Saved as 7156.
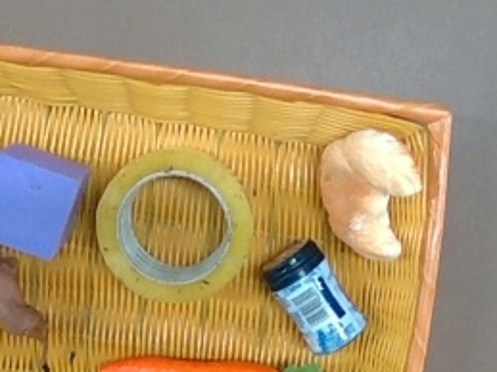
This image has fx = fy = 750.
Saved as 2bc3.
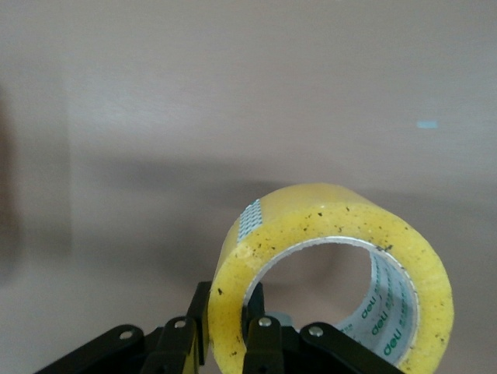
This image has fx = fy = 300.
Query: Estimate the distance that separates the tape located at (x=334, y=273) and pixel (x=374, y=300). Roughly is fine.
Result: roughly 9 centimeters
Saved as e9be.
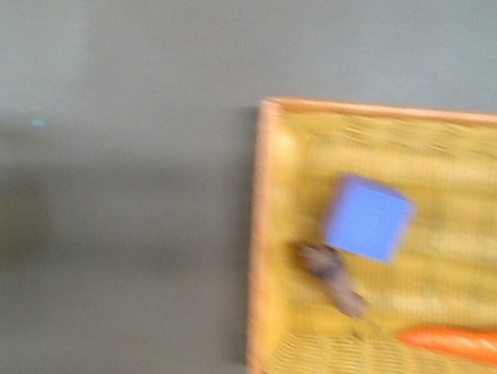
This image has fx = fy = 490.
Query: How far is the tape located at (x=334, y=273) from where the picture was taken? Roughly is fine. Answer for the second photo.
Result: About 27 centimeters from the camera.
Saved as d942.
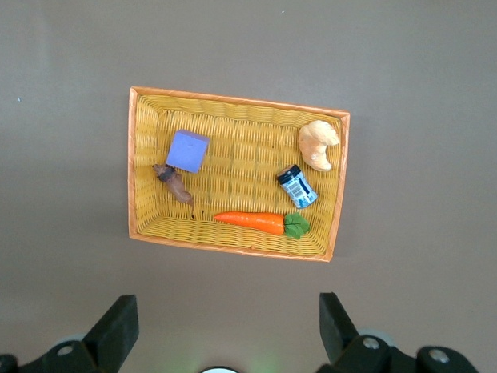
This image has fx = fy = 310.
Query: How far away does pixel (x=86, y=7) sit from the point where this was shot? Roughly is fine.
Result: Looks like 59 centimeters.
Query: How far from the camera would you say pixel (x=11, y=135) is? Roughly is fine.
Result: About 63 centimeters.
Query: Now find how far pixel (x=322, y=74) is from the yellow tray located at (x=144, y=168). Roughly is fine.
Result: Looks like 39 centimeters.
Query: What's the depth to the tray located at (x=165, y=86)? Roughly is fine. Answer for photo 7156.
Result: The tray located at (x=165, y=86) sits about 52 centimeters away.
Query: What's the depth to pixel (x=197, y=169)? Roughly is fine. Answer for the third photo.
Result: 53 centimeters, roughly.
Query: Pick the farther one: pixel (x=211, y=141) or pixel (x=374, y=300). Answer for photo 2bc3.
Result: Probably pixel (x=211, y=141).
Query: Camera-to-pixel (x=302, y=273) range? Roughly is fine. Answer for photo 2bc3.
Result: About 27 centimeters from the camera.
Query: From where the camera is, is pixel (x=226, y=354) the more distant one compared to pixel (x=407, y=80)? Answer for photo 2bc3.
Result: no
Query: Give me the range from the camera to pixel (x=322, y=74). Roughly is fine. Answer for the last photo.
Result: It's 60 centimeters away.
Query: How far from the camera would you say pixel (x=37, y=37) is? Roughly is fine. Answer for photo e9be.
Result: Maybe 53 centimeters.
